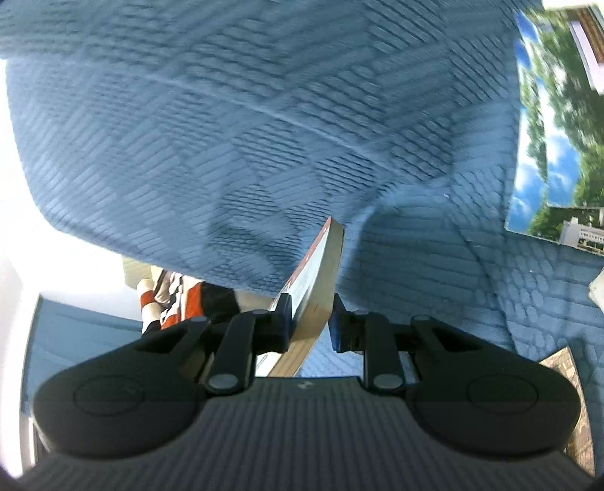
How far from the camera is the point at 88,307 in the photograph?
2.599 m

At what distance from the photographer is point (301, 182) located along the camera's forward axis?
0.312 metres

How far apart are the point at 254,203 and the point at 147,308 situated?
1.359 metres

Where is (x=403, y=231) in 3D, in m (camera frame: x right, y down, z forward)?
(0.098, -0.006, 0.272)

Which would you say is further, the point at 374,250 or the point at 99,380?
the point at 374,250

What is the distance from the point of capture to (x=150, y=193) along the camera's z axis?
0.314 m

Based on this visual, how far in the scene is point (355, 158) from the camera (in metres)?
0.271

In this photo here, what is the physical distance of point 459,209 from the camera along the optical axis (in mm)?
212

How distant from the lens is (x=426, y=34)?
0.151 m

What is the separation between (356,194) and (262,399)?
0.295 metres

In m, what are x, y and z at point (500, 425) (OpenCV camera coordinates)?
(0.038, 0.037, 0.036)

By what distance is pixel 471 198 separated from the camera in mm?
201

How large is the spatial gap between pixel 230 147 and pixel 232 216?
11.8cm

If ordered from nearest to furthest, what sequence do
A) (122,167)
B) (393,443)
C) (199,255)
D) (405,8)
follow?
1. (393,443)
2. (405,8)
3. (122,167)
4. (199,255)

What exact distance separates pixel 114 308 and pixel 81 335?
0.655 metres

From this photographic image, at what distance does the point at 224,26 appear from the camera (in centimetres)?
14.1

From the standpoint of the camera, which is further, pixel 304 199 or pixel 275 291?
pixel 275 291

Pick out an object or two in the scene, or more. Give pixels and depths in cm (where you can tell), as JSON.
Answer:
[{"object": "picture book", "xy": [549, 132]}, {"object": "blue cover", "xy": [226, 132], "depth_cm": 24.7}]
